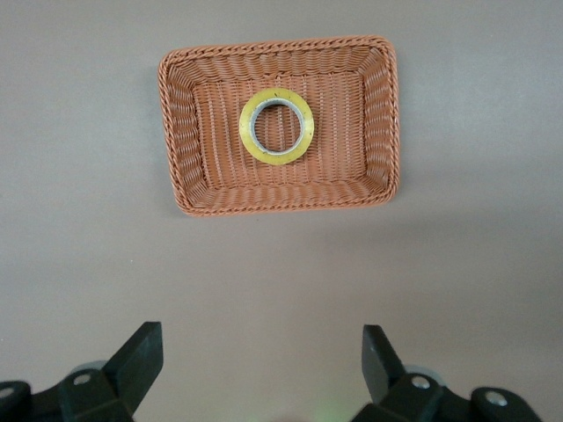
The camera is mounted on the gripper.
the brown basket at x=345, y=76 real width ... 24.5 centimeters.
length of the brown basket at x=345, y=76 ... 34.6 centimeters.
